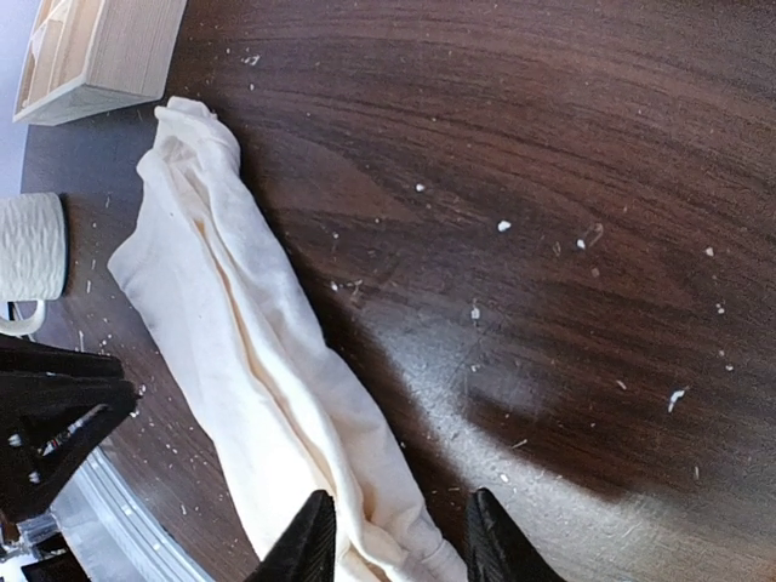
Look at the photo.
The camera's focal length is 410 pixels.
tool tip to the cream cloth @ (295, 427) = 5 cm.
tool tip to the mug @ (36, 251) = 35 cm.
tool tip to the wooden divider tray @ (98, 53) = 23 cm.
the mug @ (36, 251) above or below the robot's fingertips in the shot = Above.
